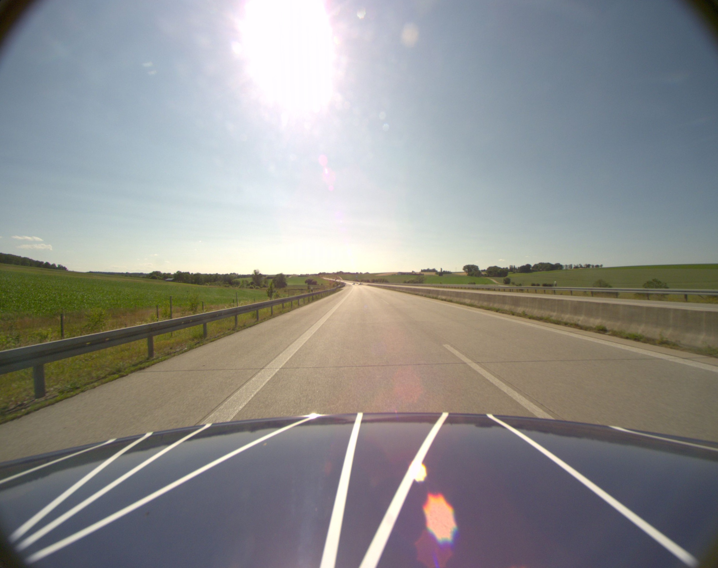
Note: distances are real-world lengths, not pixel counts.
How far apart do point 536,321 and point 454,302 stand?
8.54 m

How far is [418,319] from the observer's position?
35.9 ft

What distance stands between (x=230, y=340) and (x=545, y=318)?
35.4ft

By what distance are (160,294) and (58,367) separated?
249 ft

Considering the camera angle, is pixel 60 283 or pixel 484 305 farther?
pixel 60 283

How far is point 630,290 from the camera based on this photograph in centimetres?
1809

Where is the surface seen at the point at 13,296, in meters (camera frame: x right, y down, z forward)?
(-46.46, 1.32, 33.76)

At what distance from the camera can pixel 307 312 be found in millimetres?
15013

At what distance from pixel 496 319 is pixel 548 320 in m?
1.76

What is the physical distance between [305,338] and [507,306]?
9324mm

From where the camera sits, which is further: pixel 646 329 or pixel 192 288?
pixel 192 288

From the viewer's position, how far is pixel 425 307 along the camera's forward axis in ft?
50.6

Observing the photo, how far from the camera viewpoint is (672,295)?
15.5m

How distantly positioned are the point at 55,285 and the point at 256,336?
7235 cm

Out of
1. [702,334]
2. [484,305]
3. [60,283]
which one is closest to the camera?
[702,334]

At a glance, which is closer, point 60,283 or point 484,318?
point 484,318

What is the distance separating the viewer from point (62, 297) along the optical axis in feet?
125

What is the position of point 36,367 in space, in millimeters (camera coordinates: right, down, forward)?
(-4839, 1200, 3762)

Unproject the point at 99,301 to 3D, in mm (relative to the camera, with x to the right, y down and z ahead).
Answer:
(-40623, 2321, 39282)

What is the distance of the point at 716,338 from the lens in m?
4.77

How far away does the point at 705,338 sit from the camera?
4.91 metres

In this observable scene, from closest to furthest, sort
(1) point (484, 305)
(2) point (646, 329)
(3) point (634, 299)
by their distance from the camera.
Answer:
(2) point (646, 329) → (1) point (484, 305) → (3) point (634, 299)

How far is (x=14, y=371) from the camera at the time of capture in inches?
139
